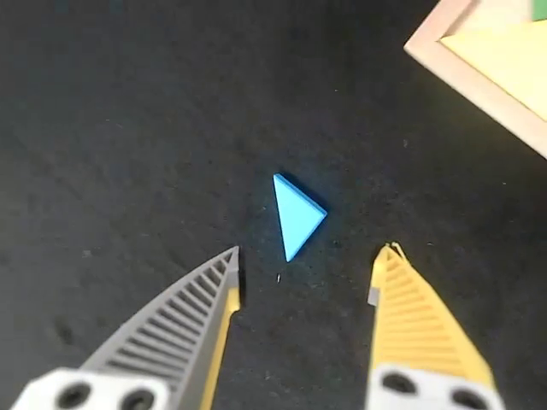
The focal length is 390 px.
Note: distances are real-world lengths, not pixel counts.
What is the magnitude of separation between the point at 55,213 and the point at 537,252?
28.6 cm

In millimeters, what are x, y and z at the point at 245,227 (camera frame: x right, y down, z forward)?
(-11, 16, 223)

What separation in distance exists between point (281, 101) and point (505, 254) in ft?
0.428

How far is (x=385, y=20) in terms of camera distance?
0.181 meters

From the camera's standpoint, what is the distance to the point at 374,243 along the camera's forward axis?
0.200m

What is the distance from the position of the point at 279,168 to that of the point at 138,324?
0.437ft

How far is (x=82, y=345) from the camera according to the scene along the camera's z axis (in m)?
0.286

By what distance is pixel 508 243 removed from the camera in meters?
0.180

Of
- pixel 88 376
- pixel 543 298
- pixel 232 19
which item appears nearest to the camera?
pixel 88 376

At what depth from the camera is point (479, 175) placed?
0.179 metres

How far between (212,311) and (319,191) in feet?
0.390

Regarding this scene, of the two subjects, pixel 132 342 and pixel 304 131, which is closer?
pixel 132 342

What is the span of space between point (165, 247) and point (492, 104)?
192 mm

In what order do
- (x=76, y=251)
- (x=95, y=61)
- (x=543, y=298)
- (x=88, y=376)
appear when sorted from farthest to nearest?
(x=76, y=251) → (x=95, y=61) → (x=543, y=298) → (x=88, y=376)

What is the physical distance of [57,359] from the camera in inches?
11.75

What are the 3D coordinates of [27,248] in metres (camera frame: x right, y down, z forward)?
(-0.175, 0.036, 0.288)

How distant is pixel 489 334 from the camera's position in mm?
189

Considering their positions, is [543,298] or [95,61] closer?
[543,298]

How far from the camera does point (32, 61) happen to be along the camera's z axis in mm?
256

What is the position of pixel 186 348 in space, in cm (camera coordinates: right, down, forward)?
(-1.7, 3.3, 8.6)

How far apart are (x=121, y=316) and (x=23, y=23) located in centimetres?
20.4

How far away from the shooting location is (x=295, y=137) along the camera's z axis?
205mm

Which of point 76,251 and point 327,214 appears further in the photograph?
point 76,251
